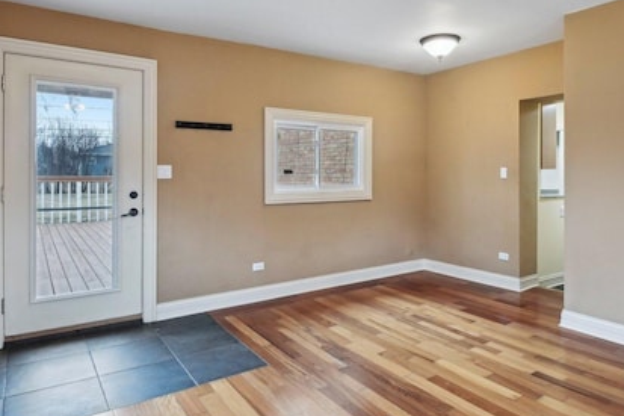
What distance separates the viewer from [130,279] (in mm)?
4106

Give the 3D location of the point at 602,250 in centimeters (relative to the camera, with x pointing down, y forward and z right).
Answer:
(34, 340, 235)

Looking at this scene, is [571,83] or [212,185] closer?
[571,83]

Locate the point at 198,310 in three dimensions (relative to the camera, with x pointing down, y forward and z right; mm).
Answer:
(964, 4410, -1061)

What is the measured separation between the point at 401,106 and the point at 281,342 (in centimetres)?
341

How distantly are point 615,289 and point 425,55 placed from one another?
2995 mm

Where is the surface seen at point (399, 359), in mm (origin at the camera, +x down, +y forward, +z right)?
(1078, 3215, 642)

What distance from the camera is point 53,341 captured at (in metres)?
3.78

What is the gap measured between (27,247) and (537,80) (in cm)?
492

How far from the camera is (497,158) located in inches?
193

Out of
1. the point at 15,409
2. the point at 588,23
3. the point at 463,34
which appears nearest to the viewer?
the point at 15,409

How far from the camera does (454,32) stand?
3980mm

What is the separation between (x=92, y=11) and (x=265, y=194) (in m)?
2.21

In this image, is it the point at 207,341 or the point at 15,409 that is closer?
the point at 15,409

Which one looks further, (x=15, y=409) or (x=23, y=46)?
(x=23, y=46)

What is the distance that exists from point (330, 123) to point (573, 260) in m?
2.88

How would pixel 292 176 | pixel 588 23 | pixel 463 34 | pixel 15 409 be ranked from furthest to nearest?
pixel 292 176
pixel 463 34
pixel 588 23
pixel 15 409

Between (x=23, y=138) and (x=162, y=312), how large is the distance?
184 cm

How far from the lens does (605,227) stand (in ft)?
11.1

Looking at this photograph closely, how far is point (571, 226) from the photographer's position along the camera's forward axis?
3584mm

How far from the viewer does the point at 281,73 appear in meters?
4.74

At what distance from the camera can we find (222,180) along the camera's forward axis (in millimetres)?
4482

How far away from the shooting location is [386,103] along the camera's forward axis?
18.0ft
